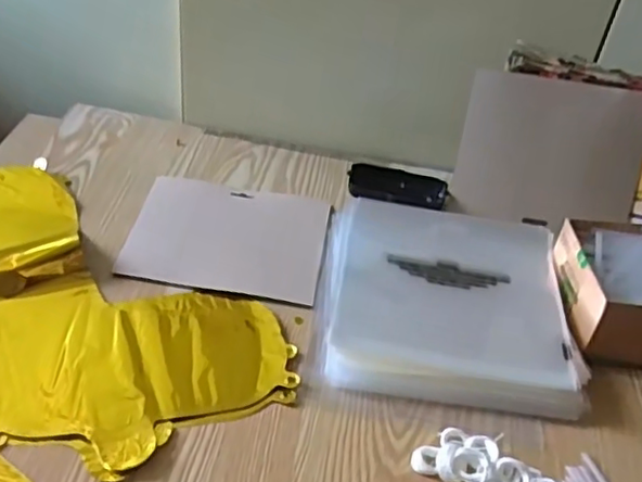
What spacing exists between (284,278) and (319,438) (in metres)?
0.189

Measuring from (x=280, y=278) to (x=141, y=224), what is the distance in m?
0.161

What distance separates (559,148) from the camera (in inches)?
29.16

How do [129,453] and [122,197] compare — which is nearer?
[129,453]

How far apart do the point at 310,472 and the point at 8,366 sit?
0.261 m

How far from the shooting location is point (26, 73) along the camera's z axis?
1.202 meters

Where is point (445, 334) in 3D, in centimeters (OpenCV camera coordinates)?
(10.9, 8.3, 59.6)

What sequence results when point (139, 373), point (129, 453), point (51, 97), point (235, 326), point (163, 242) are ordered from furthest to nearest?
point (51, 97), point (163, 242), point (235, 326), point (139, 373), point (129, 453)

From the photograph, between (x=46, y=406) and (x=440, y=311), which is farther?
(x=440, y=311)

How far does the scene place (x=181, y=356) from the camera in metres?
0.562

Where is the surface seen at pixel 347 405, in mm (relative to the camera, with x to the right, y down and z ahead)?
(21, 134, 547)

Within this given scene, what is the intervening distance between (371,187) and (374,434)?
1.075 ft

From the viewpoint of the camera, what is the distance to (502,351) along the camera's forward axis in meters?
0.585

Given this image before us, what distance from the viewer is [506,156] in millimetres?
749

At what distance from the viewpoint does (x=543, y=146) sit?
742 mm

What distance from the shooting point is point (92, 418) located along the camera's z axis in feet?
1.650

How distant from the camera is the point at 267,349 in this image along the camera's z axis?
57.7 cm

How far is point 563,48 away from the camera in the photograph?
77.3 cm

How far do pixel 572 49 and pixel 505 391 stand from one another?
1.367ft

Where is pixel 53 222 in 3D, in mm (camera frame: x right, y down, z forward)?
(-276, -20, 688)

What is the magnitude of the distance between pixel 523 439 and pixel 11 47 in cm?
106.6

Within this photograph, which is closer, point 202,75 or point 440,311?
point 440,311

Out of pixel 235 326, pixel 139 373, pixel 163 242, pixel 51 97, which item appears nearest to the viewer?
pixel 139 373
